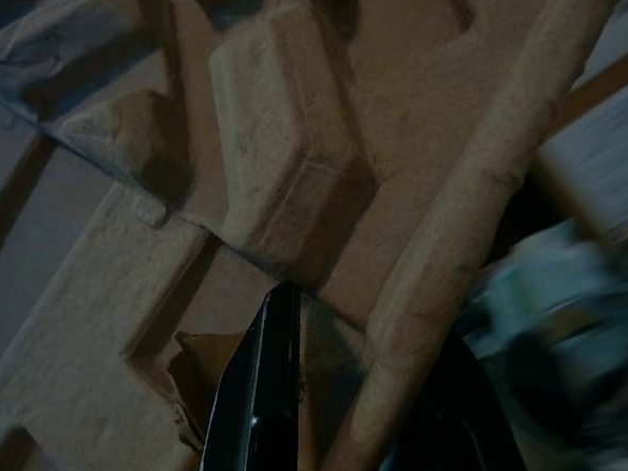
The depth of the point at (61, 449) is 11.3 cm.
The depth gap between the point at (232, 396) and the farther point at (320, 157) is 2.1 cm.
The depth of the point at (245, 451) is 6.5 cm.
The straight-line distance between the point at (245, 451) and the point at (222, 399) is 1.0 cm.
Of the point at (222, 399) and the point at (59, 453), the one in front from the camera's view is the point at (222, 399).
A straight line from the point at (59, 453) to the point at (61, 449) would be 0.1 cm long.
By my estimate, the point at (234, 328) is 10.8 cm from the camera.
